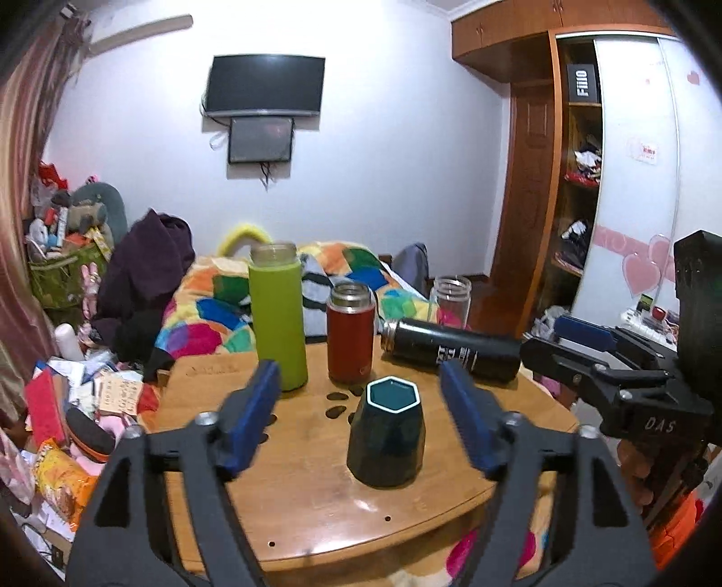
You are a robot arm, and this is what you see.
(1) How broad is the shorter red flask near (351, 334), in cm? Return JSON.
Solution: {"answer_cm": 5.9}
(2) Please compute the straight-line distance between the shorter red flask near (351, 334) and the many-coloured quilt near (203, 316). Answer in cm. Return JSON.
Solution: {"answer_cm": 52.2}
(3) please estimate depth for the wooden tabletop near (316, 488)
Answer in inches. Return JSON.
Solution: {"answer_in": 7.9}
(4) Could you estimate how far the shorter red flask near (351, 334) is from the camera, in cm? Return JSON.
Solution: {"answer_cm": 32.8}
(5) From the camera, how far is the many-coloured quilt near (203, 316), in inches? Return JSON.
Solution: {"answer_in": 25.7}
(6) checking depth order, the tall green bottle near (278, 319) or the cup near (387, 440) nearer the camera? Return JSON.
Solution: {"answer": "cup"}
